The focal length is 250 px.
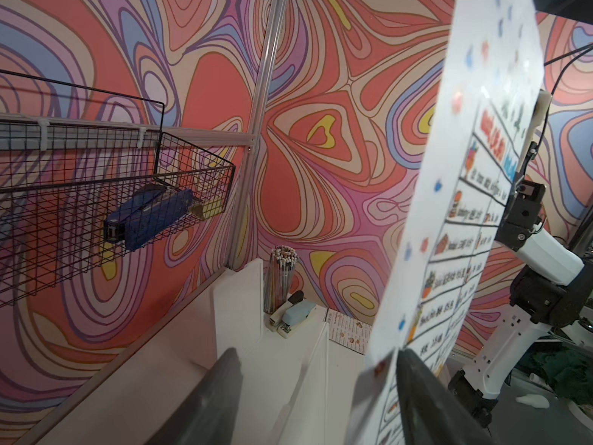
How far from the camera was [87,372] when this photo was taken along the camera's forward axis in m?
0.547

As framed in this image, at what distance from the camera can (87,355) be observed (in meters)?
0.537

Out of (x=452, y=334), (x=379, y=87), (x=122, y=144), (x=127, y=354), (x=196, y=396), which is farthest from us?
(x=379, y=87)

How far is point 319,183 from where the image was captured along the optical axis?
839 mm

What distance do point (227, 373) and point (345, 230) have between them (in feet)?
2.619

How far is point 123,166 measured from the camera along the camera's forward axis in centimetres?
48.3

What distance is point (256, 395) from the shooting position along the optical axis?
1.874 feet

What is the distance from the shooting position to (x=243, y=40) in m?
0.675

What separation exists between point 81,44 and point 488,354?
88.3 cm

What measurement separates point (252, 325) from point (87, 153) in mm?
468

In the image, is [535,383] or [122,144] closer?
[122,144]

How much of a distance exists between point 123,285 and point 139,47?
433 mm

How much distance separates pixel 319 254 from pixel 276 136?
405mm

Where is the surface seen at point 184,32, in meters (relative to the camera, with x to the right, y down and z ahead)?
(-0.216, -0.348, 0.509)

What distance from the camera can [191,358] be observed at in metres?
0.612

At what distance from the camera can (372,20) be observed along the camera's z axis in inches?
26.61

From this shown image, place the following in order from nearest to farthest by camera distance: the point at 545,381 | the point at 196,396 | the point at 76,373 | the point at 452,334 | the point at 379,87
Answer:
the point at 196,396 < the point at 452,334 < the point at 76,373 < the point at 379,87 < the point at 545,381

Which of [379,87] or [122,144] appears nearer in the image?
[122,144]

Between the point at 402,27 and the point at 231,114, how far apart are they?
52.1 cm

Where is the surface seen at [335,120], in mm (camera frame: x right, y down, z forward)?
(125, -296, 774)

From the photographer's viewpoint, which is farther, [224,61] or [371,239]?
[371,239]

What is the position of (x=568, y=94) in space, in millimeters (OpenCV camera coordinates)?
(712, -312, 600)

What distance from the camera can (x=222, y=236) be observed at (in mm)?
923
